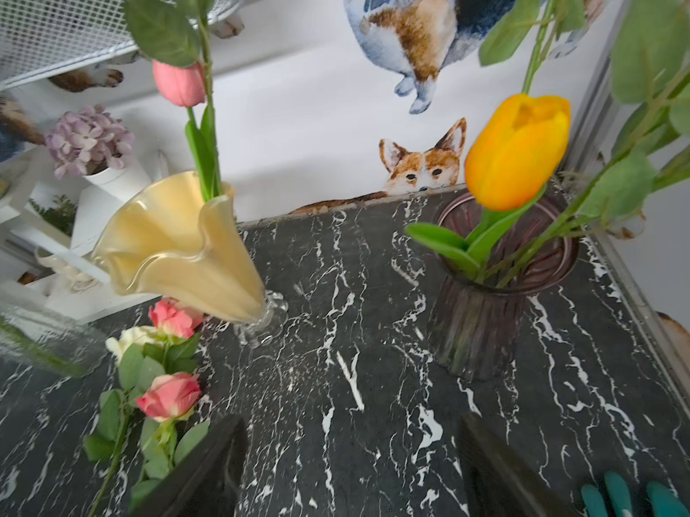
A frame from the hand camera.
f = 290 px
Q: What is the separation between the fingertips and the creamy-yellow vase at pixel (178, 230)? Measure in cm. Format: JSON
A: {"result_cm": 34.8}
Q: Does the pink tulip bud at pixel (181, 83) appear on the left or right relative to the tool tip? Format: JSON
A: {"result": "left"}
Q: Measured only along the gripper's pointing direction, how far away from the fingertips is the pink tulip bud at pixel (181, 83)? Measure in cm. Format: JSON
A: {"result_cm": 18.2}
